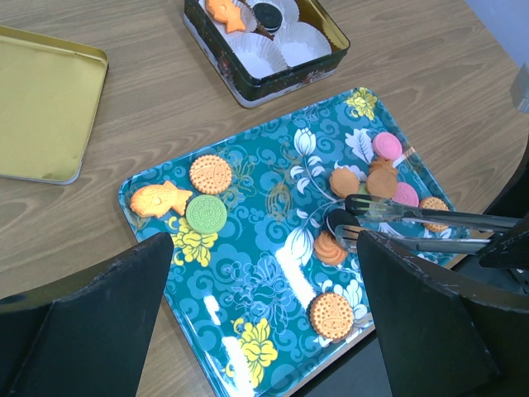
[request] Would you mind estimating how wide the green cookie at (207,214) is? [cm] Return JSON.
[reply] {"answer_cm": 4.4}
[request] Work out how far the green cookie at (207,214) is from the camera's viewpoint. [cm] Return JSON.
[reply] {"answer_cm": 34.7}
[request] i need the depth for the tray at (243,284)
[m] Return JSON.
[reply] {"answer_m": 0.339}
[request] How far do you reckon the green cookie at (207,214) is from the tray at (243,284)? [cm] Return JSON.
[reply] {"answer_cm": 8.4}
